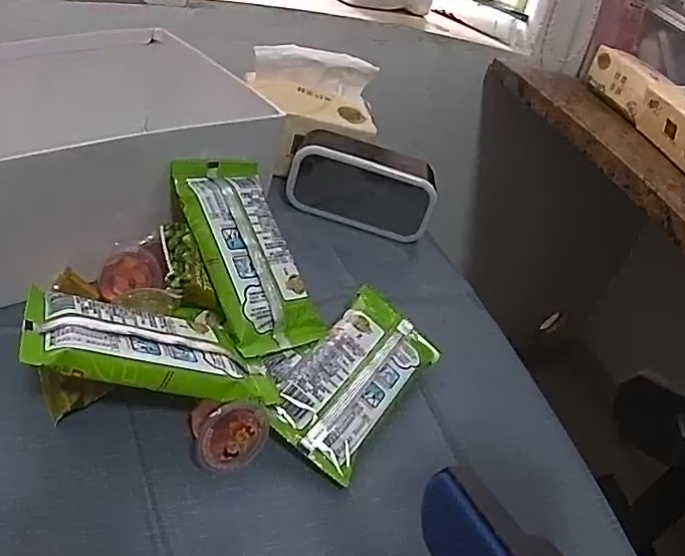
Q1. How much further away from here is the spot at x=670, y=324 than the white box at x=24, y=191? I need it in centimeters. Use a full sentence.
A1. The depth gap between the white box at x=24, y=191 and the farther spot at x=670, y=324 is 98.1 cm.

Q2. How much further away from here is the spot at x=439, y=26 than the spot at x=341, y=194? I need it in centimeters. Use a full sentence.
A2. The depth gap between the spot at x=341, y=194 and the farther spot at x=439, y=26 is 29.0 cm.

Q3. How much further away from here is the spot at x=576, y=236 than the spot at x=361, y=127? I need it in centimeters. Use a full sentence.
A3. The depth gap between the spot at x=361, y=127 and the farther spot at x=576, y=236 is 67.8 cm.

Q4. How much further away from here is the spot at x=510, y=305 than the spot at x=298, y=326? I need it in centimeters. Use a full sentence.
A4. The depth gap between the spot at x=298, y=326 and the farther spot at x=510, y=305 is 92.0 cm.

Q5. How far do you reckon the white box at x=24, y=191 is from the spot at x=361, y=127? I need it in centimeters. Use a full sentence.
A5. A straight line from the white box at x=24, y=191 to the spot at x=361, y=127 would be 35.0 cm long.

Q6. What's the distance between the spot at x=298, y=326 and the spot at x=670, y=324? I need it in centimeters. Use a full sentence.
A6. The segment joining the spot at x=298, y=326 and the spot at x=670, y=324 has a length of 121.6 cm.

